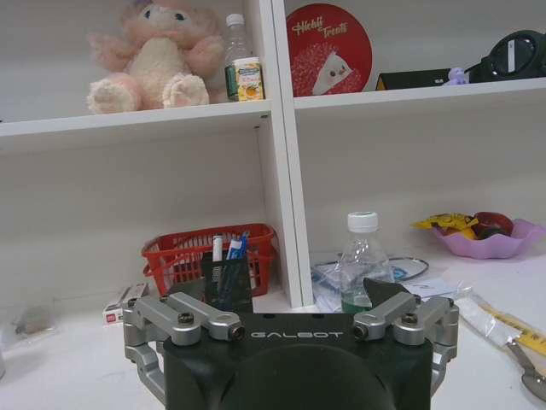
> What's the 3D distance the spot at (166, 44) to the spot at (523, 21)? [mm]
860 mm
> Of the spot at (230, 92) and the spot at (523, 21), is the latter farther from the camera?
yes
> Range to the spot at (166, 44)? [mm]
610 mm
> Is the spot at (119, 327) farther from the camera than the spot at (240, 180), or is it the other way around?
the spot at (240, 180)
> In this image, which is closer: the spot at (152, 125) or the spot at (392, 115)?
the spot at (152, 125)
